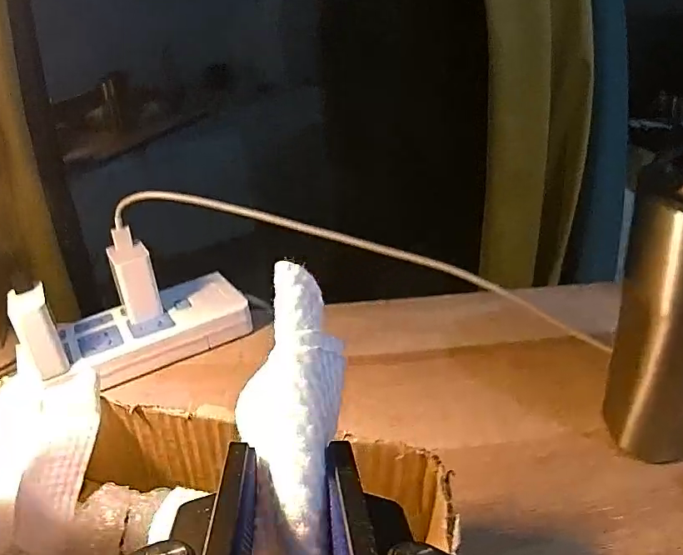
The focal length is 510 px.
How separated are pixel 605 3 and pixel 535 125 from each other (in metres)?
0.281

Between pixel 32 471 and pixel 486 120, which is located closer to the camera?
pixel 32 471

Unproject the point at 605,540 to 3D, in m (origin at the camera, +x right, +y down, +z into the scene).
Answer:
(0.141, 0.130, 0.215)

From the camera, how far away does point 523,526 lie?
9.10 inches

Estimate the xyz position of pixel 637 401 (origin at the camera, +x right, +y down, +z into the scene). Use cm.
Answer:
(16.8, 6.5, 24.8)

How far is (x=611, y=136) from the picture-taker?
0.817 metres

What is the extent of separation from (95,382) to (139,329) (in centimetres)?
14.3

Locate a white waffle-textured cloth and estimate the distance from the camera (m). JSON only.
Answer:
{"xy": [295, 444], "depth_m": 0.110}

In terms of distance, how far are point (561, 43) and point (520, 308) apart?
1.819 feet

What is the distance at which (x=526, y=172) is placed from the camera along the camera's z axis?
0.791 metres

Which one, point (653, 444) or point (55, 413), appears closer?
point (55, 413)

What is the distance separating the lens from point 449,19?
74.0 cm

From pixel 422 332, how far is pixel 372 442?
0.197 metres

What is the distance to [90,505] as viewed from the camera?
0.593 feet

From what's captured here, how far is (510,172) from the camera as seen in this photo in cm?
79.3

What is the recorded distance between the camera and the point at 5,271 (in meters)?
0.423

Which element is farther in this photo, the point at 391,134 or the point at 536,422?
the point at 391,134

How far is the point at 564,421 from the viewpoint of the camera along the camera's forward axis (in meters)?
0.295
